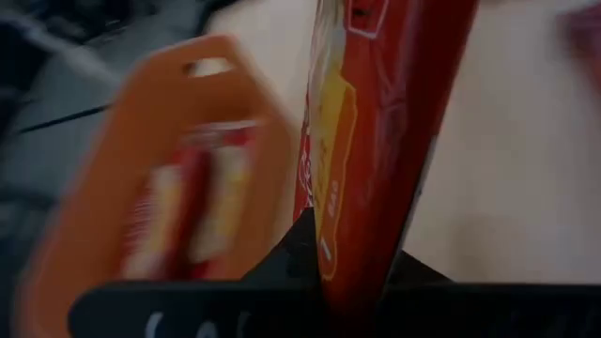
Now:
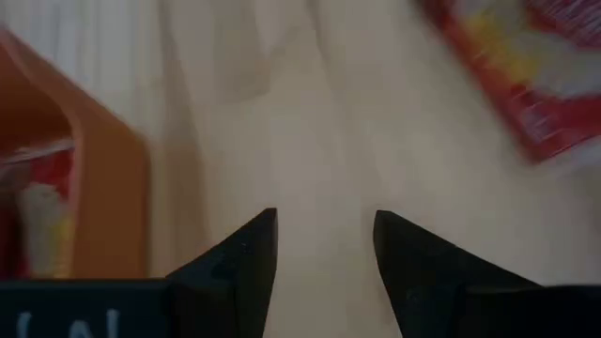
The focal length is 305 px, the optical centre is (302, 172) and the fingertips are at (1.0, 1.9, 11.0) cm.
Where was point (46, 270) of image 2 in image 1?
[228, 199]
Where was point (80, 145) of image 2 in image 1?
[261, 130]
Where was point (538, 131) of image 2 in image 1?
out of view
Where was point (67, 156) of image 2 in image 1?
[245, 131]
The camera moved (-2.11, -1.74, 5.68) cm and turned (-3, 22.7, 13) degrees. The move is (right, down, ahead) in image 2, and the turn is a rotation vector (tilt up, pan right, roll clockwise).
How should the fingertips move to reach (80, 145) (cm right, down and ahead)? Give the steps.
Same point in image 1: (261, 130)
Lens distortion: small, but the point shifts too little to triangulate reliably
Estimated depth ~ 16.3 cm
Right of the camera ~ -12.1 cm
Down from the camera ~ -1.5 cm
Offset = (right, down, depth) - fingertips = (-12.1, -1.5, 16.3) - (1.0, 1.9, 11.0) = (-13.1, -3.4, 5.3) cm
If I closed now, would that point be between the fingertips? no
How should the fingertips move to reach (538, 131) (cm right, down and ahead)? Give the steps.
Same point in image 1: out of view, so can't triangulate
Estimated depth ~ 18.0 cm
Right of the camera ~ 14.1 cm
Down from the camera ~ -2.4 cm
Offset = (right, down, depth) - fingertips = (14.1, -2.4, 18.0) - (1.0, 1.9, 11.0) = (13.1, -4.3, 7.0) cm
If I closed now, would that point be between the fingertips? no
